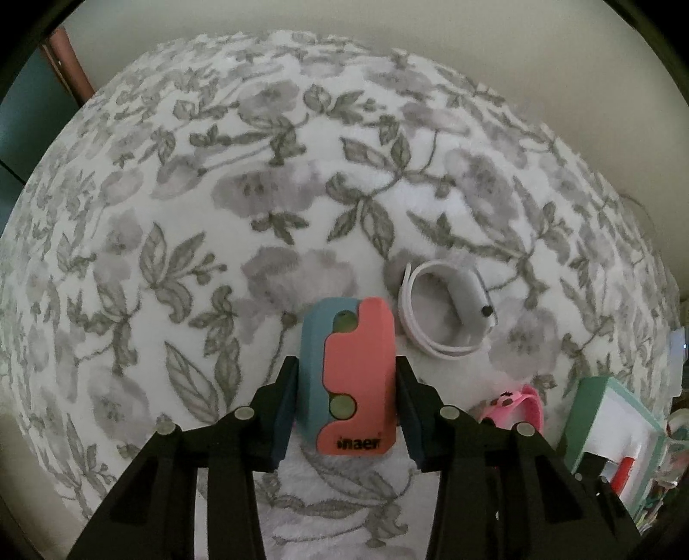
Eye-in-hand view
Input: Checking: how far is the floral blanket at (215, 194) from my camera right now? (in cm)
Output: The floral blanket at (215, 194) sits 16.2cm from the camera.
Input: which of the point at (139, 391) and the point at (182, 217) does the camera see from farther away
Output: Measured from the camera, the farther of the point at (139, 391) and the point at (182, 217) is the point at (182, 217).
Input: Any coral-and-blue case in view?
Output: Yes.
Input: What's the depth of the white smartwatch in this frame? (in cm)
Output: From the look of it, the white smartwatch is 15.1cm from the camera.
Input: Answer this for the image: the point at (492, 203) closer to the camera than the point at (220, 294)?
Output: No.
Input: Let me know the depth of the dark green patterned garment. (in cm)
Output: This photo doesn't show any dark green patterned garment.
